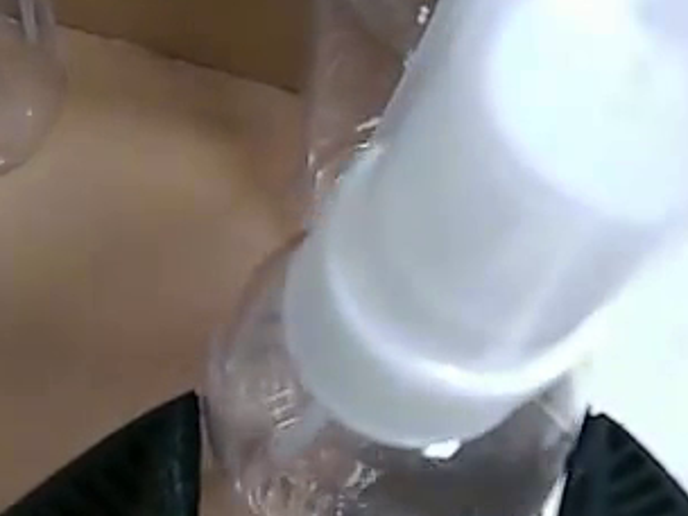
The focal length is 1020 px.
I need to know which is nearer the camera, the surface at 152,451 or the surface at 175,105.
surface at 152,451

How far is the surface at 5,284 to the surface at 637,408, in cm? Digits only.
13.2

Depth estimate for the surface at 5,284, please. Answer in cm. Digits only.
20.8

